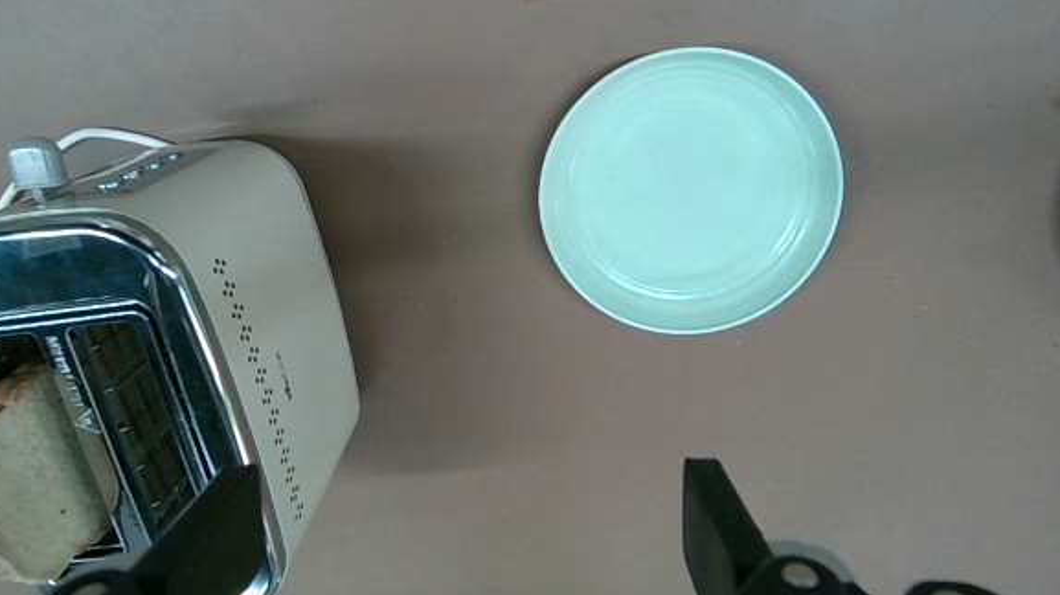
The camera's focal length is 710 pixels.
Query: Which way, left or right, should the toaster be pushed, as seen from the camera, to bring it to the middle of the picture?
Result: right
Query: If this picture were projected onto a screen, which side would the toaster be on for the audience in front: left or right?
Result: left
